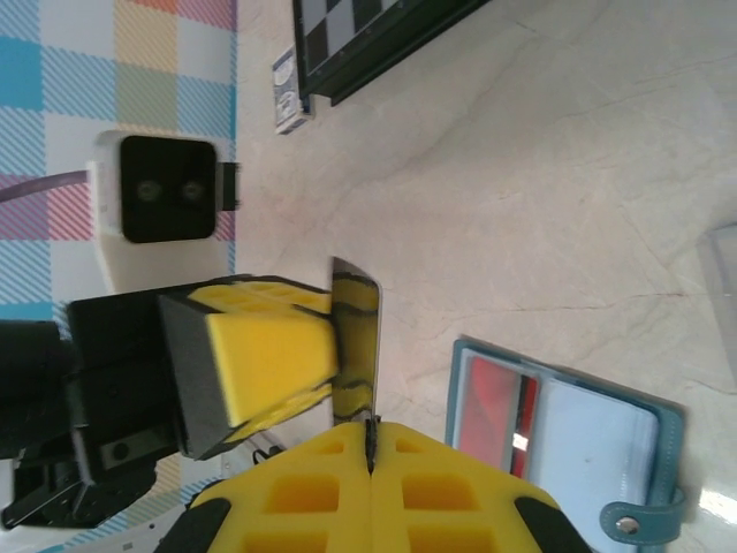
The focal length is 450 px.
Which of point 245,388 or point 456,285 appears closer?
point 245,388

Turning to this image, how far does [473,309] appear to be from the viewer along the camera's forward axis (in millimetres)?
349

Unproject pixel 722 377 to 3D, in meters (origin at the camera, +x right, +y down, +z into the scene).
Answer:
(0.180, 0.050, 0.225)

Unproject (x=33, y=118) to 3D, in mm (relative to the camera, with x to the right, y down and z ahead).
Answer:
(-445, -217, 606)

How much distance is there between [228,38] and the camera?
748 mm

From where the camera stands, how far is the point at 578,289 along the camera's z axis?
28.2 cm

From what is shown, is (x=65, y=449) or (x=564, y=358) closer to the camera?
(x=65, y=449)

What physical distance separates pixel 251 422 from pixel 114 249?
0.317ft

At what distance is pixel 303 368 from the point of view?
5.29 inches

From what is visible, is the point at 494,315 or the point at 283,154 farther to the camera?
the point at 283,154

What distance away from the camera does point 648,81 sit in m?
0.244

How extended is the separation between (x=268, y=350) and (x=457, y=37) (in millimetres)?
316

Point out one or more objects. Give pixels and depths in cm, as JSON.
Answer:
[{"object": "card", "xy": [355, 346], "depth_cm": 13.2}]

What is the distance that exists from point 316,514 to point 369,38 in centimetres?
38.9

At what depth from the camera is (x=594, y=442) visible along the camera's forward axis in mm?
270

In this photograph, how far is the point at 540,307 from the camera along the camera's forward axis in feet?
0.995

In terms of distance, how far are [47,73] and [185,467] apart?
649 mm

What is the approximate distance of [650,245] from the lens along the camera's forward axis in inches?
9.77
